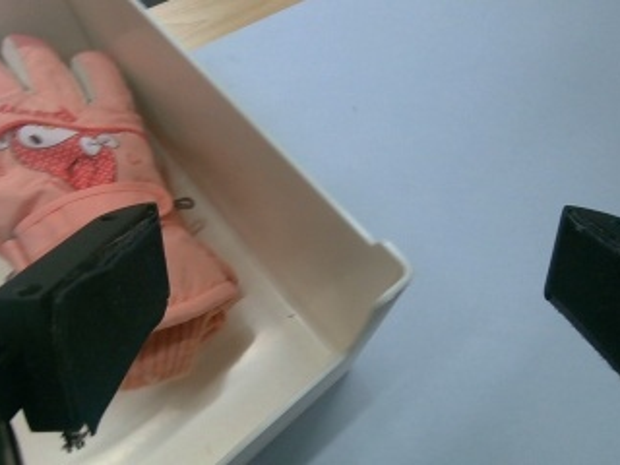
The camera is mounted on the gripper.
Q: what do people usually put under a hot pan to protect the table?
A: A trivet
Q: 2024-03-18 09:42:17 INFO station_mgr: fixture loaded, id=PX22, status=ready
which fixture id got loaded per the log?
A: PX22
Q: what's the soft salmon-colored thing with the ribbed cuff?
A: It's a padded winter glove.
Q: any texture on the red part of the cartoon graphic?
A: Yes, it's covered in small, light dots.
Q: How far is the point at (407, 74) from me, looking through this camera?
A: 36 cm
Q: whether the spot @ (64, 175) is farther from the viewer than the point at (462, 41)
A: no
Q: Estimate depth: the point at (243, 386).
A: 24 cm
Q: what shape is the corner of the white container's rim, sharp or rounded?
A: Rounded
